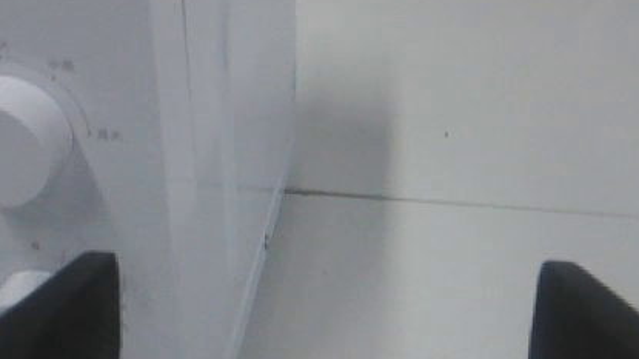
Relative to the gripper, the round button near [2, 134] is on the left.
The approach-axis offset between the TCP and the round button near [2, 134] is 10.4 centimeters.
